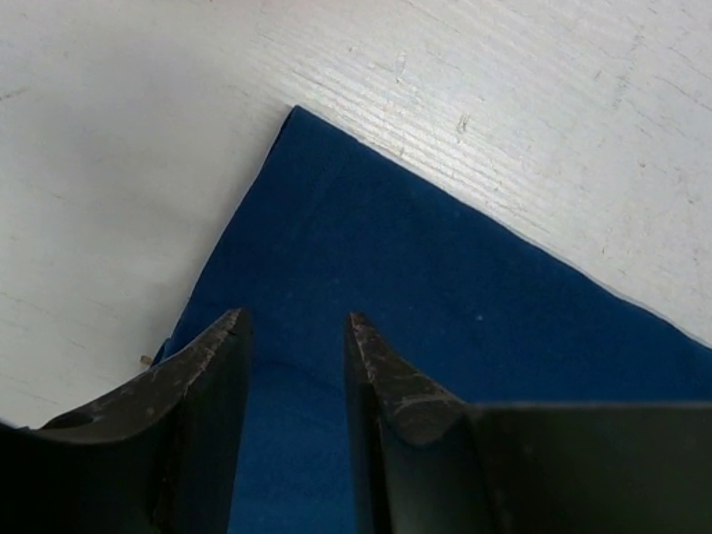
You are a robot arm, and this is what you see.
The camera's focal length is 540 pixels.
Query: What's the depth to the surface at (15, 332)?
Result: About 19.6 cm
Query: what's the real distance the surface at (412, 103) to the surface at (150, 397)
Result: About 15.5 cm
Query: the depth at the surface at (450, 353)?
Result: About 23.1 cm
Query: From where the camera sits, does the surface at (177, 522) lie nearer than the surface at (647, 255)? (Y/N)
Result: Y
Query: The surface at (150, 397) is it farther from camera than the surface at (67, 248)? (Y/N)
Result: N
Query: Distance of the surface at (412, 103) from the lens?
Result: About 20.4 cm
